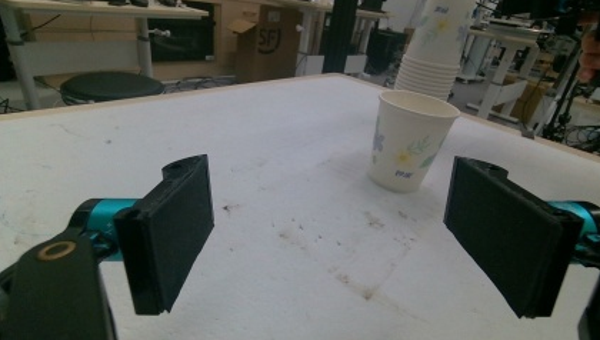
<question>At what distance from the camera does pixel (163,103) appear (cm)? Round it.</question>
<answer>41 cm</answer>
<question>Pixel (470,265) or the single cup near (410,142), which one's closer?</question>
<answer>pixel (470,265)</answer>
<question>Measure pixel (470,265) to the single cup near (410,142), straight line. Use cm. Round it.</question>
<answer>11 cm</answer>
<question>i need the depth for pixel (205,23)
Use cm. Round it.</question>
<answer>263 cm</answer>
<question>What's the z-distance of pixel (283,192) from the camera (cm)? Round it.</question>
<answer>27 cm</answer>
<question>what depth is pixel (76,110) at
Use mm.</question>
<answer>351 mm</answer>
